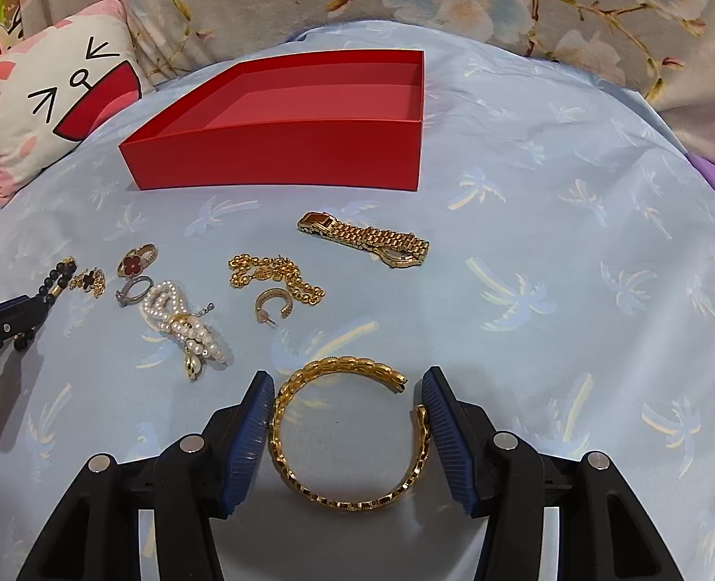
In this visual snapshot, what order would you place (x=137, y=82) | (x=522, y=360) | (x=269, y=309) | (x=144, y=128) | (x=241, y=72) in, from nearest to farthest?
(x=522, y=360) < (x=269, y=309) < (x=144, y=128) < (x=241, y=72) < (x=137, y=82)

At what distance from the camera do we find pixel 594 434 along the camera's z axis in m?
0.101

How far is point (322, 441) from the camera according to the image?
112 mm

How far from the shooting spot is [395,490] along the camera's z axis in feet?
0.320

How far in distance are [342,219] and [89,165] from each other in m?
0.391

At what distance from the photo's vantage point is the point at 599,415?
0.106 m

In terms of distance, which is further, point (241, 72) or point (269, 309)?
point (241, 72)

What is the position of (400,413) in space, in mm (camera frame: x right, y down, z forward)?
(16, 46, 118)

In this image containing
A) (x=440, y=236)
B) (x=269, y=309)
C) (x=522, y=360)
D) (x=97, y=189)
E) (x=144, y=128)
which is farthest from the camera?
(x=97, y=189)

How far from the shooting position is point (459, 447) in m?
0.078

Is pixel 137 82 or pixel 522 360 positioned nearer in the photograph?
pixel 522 360

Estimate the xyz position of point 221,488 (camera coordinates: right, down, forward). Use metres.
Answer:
(-0.031, 0.046, 0.063)

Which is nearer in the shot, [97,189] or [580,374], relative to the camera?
[580,374]

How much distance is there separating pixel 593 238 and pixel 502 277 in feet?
0.280

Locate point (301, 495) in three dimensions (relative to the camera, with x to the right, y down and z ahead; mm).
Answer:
(-19, 71, 99)

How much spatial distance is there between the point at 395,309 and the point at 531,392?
7.0 centimetres

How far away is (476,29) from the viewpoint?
361 mm

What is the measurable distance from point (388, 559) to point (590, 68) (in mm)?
615

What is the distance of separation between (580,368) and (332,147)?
181mm

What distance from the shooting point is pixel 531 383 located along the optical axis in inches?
4.74

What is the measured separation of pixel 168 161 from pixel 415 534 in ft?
0.904

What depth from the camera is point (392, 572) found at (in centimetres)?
7.9

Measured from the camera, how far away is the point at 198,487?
0.062m
